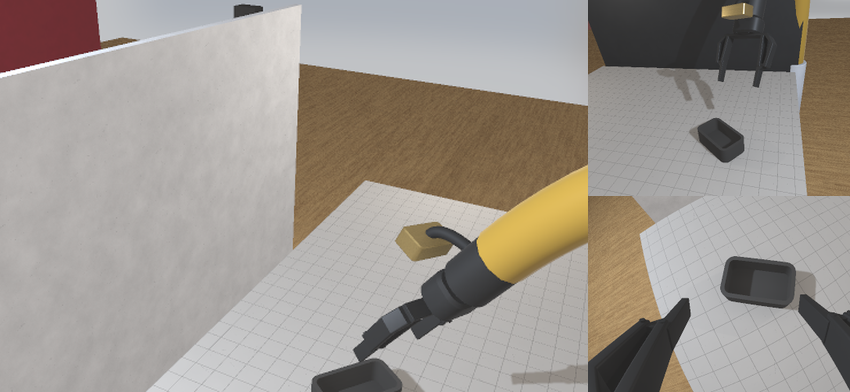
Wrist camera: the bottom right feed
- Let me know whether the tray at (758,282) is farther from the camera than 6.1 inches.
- yes
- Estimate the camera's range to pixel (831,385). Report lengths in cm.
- 23.5 centimetres
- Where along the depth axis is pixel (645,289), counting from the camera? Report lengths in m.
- 1.127 metres
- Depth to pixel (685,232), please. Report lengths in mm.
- 380 millimetres
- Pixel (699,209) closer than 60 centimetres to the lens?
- yes
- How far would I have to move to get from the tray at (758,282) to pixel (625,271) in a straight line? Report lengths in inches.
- 49.2 inches
